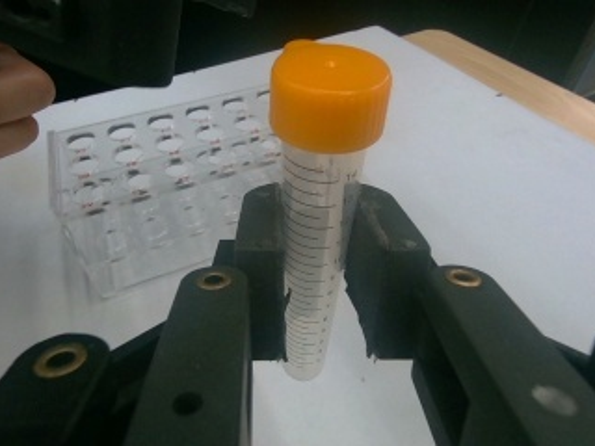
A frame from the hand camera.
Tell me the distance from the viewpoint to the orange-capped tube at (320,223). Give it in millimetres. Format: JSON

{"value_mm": 83}

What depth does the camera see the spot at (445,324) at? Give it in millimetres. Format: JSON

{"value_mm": 66}

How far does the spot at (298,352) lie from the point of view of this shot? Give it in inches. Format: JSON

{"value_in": 4.7}

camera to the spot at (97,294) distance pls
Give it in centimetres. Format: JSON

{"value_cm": 24.2}

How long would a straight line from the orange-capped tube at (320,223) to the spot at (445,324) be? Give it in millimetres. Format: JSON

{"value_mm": 31}

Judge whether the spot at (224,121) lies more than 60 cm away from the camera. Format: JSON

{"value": false}

